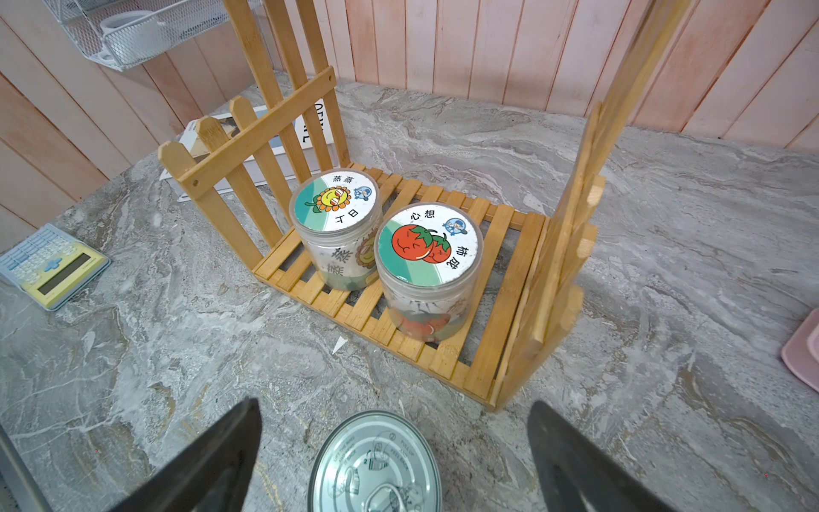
Centering the claw on the sunflower-lidded jar at x=337, y=214 means moving it five centimetres left and zero centimetres up.
From the end effector fingertips to the tomato-lidded jar at x=428, y=240 it is fourteen centimetres.
Projected onto the approach axis, the distance from the fingertips to the sunflower-lidded jar at x=337, y=214 comes to seventeen centimetres.
